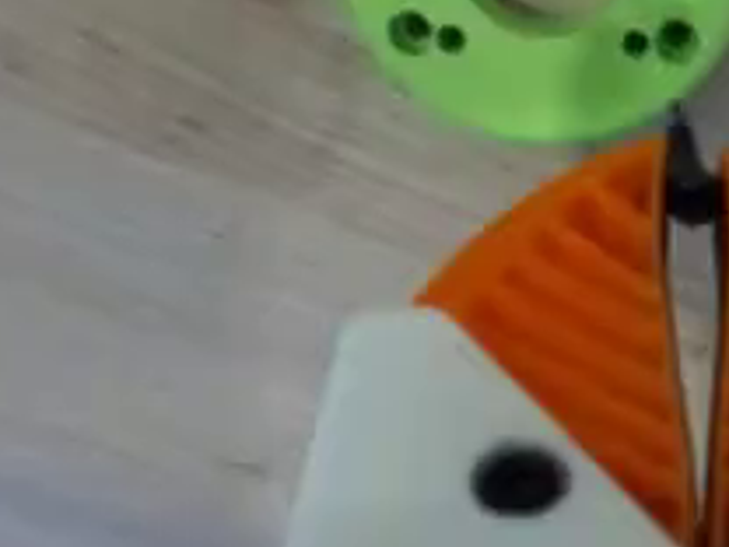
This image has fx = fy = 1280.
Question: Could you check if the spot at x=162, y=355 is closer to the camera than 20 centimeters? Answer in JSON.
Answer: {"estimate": false}

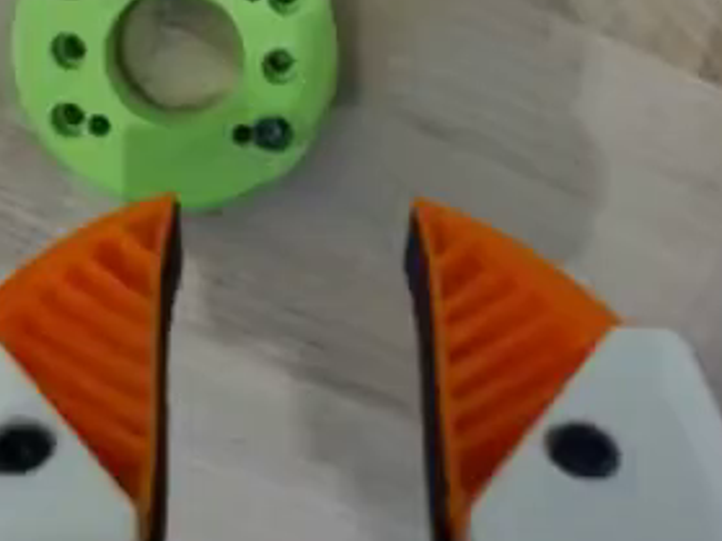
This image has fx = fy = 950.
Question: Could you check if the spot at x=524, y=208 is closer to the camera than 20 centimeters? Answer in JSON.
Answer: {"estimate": false}

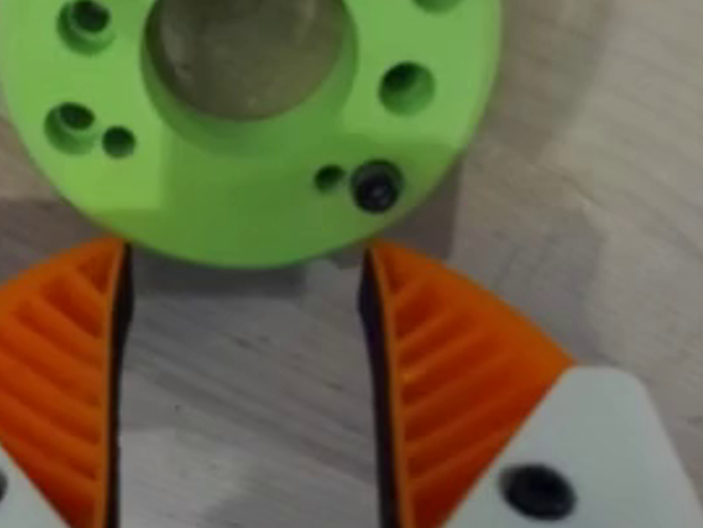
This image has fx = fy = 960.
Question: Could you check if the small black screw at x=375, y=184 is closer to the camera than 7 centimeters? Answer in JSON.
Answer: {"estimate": false}

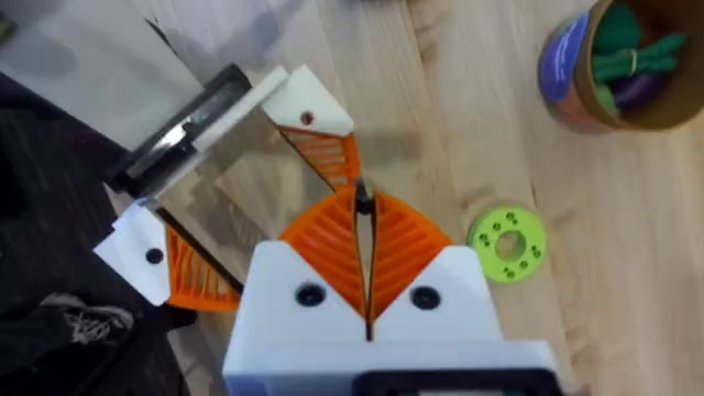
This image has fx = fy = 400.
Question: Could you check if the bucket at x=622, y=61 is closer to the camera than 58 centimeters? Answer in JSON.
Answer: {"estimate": true}

